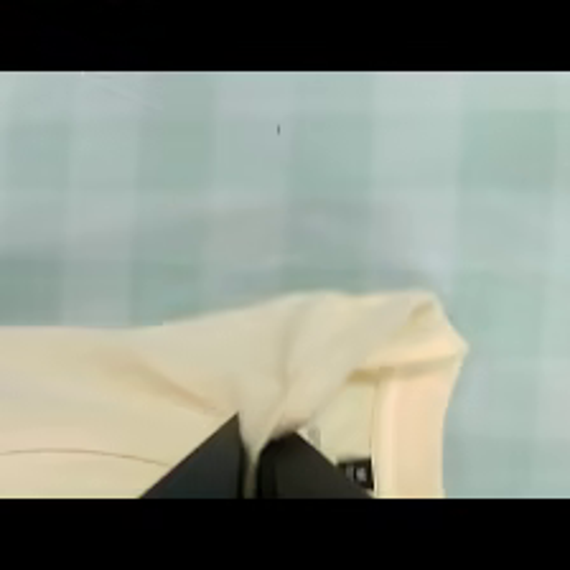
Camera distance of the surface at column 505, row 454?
256 mm

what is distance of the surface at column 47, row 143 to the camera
311 mm

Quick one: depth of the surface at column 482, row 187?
259 mm

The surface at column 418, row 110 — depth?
266 mm

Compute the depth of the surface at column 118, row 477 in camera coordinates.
278 mm

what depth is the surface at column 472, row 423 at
260 mm

